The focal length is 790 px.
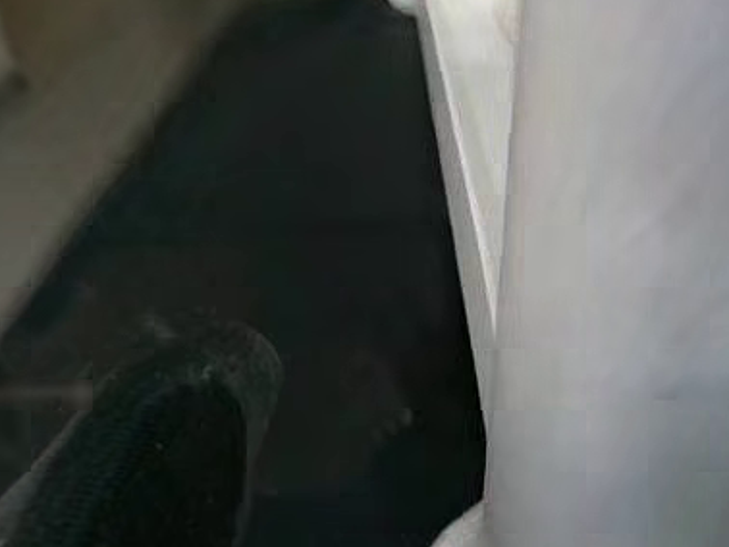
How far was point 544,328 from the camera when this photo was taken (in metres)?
0.075

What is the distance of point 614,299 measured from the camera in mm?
68

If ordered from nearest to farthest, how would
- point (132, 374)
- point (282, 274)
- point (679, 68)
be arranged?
1. point (679, 68)
2. point (132, 374)
3. point (282, 274)

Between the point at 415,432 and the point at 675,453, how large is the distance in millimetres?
160

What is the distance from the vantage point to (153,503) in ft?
0.237

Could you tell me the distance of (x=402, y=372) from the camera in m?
0.253

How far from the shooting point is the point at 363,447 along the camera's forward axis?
225 millimetres

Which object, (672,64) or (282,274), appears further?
(282,274)

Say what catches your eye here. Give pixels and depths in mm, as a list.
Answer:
- table leg (714, 237): 62 mm

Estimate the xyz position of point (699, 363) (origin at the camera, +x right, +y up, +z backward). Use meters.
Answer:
(0.030, -0.008, -0.068)

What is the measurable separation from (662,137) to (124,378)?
60 mm

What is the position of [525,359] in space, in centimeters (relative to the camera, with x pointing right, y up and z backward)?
(1.6, -0.9, -7.9)

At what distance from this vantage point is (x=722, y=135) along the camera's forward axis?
58 millimetres

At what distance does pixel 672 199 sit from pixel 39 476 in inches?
2.23

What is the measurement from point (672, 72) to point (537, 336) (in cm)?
2.9

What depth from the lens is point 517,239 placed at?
3.03 inches

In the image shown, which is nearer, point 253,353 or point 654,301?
point 654,301

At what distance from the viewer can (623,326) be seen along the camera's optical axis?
0.224 feet
